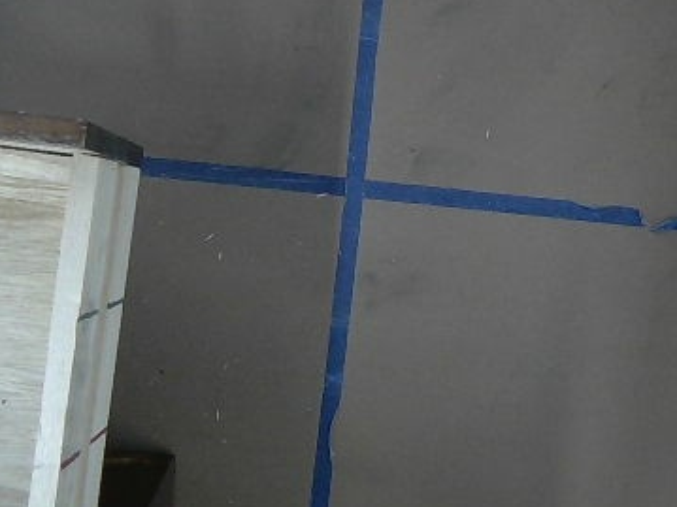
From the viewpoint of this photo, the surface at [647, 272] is 46.1 centimetres away.
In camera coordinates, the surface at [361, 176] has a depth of 45.5 centimetres.
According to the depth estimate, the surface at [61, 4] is 44.4 centimetres from the camera.
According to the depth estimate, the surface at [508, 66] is 44.4 centimetres from the camera.
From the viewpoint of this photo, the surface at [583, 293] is 46.3 centimetres away.
